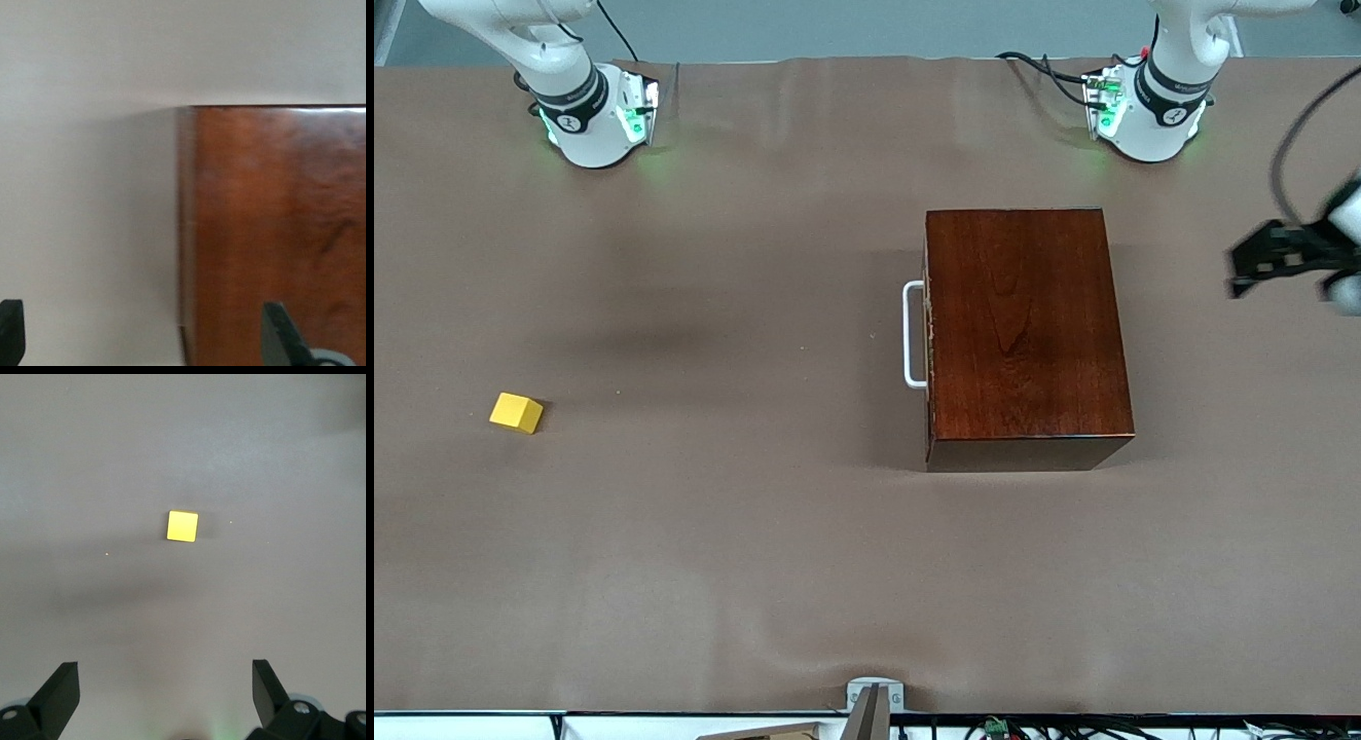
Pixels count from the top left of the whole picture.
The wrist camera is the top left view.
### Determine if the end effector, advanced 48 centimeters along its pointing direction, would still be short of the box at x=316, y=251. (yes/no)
no

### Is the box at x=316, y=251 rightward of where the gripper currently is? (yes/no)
yes

